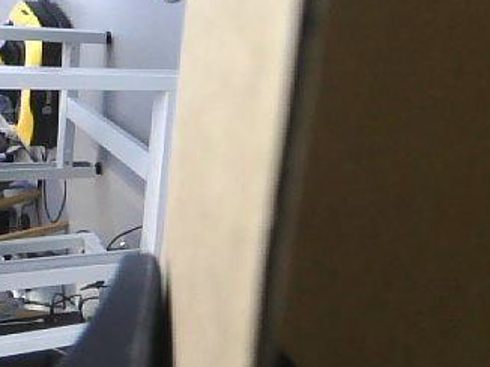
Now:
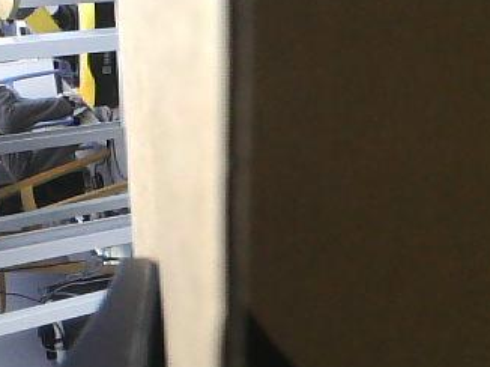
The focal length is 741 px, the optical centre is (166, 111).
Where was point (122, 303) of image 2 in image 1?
on the gripper
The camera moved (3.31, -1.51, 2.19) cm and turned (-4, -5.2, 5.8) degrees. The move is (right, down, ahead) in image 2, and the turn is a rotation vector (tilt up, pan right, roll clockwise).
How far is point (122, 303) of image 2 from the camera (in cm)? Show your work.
In image 1: it moves with the camera, so can't triangulate
Estimated depth: about 9.8 cm
